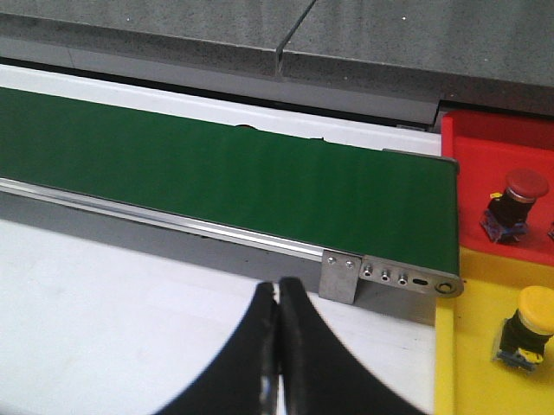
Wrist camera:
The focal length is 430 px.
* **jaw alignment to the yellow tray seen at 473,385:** 156 mm to the right, 192 mm down
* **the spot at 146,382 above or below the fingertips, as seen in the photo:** below
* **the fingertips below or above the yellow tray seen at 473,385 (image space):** above
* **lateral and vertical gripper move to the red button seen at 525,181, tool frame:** 233 mm to the right, 58 mm down
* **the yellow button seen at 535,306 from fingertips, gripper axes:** 186 mm to the right, 114 mm down, 170 mm forward
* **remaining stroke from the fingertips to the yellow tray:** 174 mm
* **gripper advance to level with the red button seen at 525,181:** 291 mm
